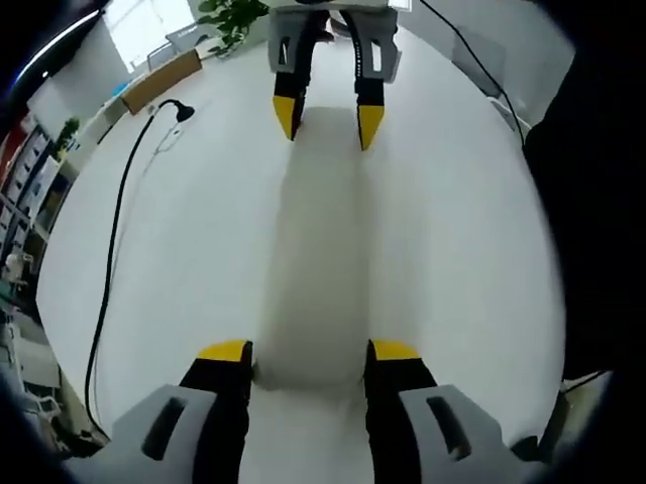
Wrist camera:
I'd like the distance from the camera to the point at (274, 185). Estimated at 186 millimetres.
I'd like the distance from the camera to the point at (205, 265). Estimated at 160 millimetres.
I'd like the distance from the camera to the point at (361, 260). Estimated at 148 millimetres.
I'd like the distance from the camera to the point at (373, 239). Estimated at 154 millimetres.
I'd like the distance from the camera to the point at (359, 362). Estimated at 121 millimetres.
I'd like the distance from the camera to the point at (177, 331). Estimated at 139 millimetres.
